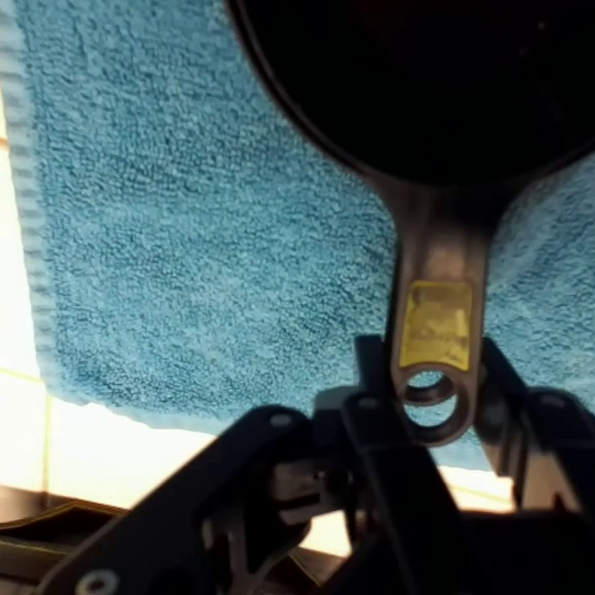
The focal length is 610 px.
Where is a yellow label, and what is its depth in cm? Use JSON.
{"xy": [435, 329], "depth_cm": 14.6}
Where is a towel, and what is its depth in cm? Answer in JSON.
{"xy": [208, 240], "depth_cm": 19.3}
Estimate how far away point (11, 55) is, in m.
0.159
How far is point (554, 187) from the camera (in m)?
0.171
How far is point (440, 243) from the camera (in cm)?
14.3
